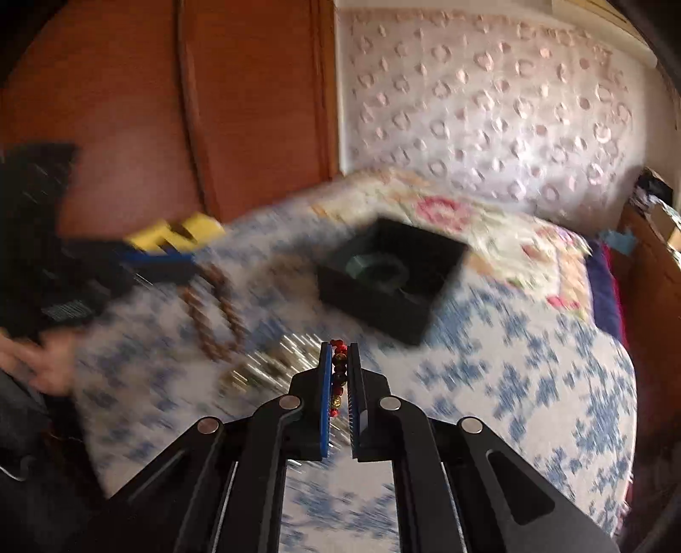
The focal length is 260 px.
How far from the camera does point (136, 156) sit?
1.875ft

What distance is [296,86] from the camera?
3.110 feet

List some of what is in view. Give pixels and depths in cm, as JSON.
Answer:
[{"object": "wooden wardrobe", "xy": [170, 106], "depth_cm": 58.1}]

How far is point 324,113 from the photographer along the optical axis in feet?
3.785

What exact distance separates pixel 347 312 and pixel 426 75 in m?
2.060

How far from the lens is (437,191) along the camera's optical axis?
1.238 m

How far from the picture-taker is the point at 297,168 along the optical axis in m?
1.191

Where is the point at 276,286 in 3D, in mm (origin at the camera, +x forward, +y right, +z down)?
(322, -79, -1)

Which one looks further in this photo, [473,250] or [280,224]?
[473,250]

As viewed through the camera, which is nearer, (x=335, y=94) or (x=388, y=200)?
(x=388, y=200)

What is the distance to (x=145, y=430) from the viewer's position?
17.4 centimetres

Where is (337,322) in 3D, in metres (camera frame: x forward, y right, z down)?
(0.273, -0.002, 0.037)

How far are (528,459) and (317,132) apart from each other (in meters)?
1.444

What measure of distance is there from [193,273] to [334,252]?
0.156m

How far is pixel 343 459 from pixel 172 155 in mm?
965

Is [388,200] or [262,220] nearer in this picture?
[262,220]

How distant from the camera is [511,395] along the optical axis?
0.620 feet

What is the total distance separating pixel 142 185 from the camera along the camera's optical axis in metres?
0.635
